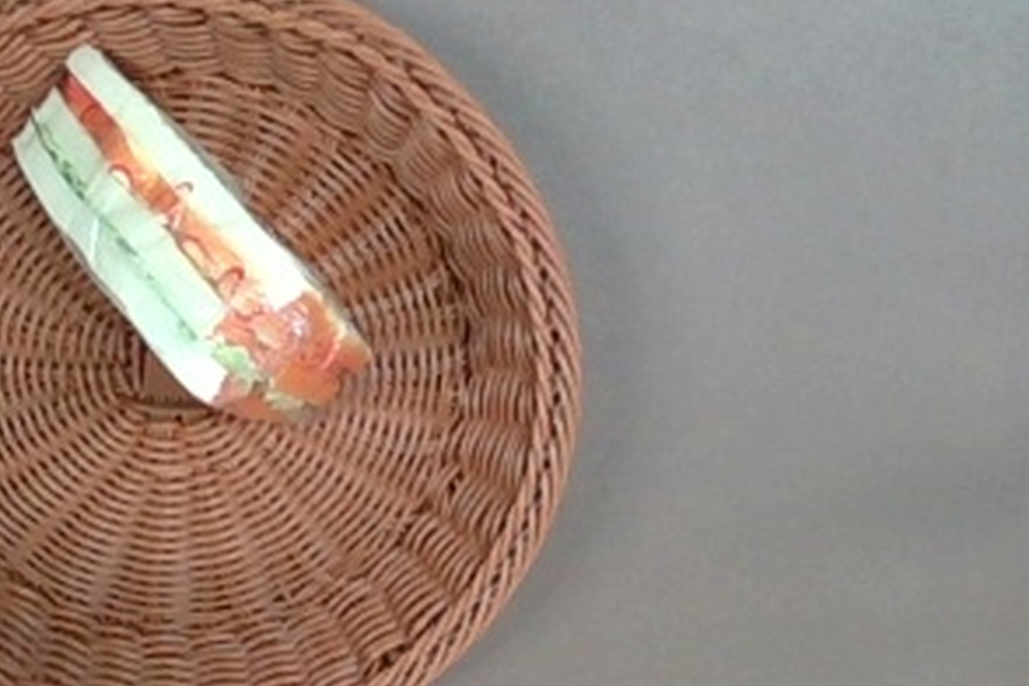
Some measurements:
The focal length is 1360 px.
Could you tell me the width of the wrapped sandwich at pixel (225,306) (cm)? 5.1 cm
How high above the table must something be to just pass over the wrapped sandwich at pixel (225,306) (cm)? 12.7 cm
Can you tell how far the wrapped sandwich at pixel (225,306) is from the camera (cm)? 41.1 cm
